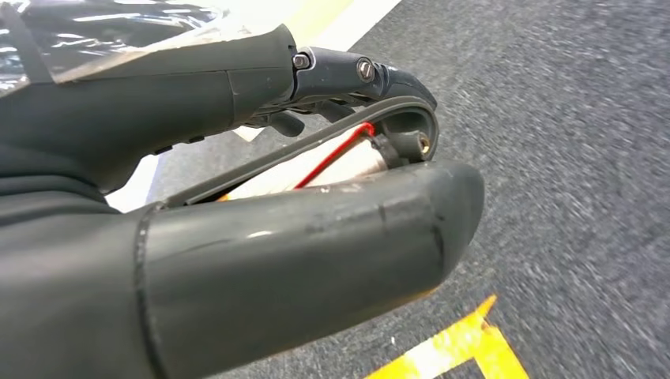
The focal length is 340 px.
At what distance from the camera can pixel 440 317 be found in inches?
27.65

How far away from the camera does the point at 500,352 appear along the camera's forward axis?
1.996 feet

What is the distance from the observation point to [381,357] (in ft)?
2.443

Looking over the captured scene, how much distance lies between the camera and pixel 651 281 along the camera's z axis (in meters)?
0.522
